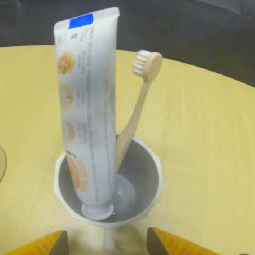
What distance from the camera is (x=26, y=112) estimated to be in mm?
271

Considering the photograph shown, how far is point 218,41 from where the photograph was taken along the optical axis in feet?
1.18

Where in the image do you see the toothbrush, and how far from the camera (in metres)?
(129, 132), 0.135 metres

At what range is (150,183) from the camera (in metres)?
0.14

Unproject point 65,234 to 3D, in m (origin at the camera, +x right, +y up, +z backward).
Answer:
(-0.050, -0.101, -0.120)

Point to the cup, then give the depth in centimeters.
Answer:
(149, 197), 12.3 centimeters

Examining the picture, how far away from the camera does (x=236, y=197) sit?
21.4 centimetres

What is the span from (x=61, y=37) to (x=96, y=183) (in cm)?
11.3

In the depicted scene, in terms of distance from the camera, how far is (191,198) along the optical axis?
211 mm

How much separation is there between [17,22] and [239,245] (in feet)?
2.66

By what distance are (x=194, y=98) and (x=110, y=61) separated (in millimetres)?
274

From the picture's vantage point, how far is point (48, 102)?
0.29 m

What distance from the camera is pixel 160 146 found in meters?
0.26

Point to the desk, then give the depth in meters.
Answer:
(225, 166), 0.246 meters

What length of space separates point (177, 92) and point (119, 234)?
287 mm

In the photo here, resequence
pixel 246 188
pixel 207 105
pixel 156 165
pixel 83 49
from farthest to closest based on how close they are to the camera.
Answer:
1. pixel 207 105
2. pixel 246 188
3. pixel 156 165
4. pixel 83 49

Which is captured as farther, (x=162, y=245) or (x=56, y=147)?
(x=56, y=147)

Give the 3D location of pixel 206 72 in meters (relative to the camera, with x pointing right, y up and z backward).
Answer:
(0.196, 0.158, -0.401)

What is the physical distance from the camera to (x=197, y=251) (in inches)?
3.40

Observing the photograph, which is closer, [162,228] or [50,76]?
[162,228]

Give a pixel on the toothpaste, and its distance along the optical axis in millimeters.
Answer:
(87, 110), 99 millimeters
